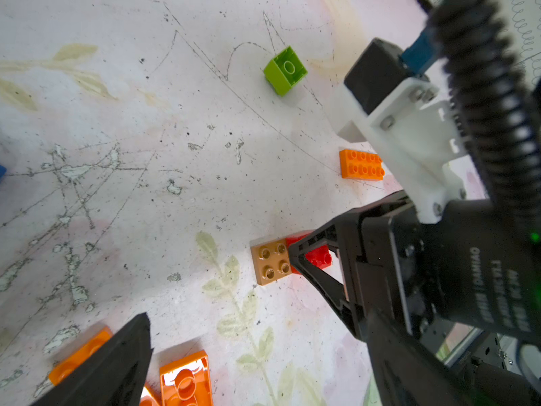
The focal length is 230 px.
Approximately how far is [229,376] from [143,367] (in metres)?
0.118

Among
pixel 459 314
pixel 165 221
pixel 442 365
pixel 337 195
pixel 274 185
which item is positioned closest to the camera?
pixel 442 365

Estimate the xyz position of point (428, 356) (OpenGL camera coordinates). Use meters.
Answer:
(0.048, -0.043, -0.072)

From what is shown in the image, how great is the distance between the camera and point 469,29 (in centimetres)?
4.4

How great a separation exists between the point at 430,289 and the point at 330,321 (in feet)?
0.487

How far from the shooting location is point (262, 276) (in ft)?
0.653

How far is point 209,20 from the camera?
214mm

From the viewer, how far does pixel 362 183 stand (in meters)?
0.293

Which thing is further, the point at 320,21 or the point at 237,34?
the point at 320,21

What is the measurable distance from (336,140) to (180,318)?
0.786 ft

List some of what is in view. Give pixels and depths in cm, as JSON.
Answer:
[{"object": "green square", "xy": [285, 70], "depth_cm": 22.5}]

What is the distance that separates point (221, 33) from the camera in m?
0.219

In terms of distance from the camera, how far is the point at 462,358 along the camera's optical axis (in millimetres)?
340

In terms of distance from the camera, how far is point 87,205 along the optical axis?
14.9 cm

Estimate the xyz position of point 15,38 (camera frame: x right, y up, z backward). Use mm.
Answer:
(-168, 102, -140)

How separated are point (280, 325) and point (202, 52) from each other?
246mm

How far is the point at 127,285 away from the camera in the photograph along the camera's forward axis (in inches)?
6.10

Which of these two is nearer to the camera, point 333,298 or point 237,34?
point 333,298
